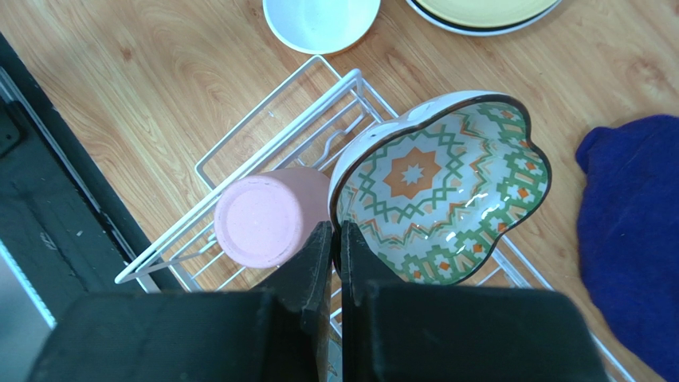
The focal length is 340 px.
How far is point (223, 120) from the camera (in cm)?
40.4
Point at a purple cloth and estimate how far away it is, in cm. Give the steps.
Location: (628, 154)
Opposite edges: (627, 123), (627, 347)
Size in pixels = 347 - 123 = 224 px
True size ≈ 22.1 cm
Distance from the camera = focal length × true size / size in pixels = 340 × 22.1 / 224 = 33.5 cm
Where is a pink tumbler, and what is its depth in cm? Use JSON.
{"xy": [272, 204], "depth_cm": 21.9}
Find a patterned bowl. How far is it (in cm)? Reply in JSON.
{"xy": [441, 174], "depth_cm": 16.9}
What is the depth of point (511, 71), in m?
0.369
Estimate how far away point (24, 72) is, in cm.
43.6
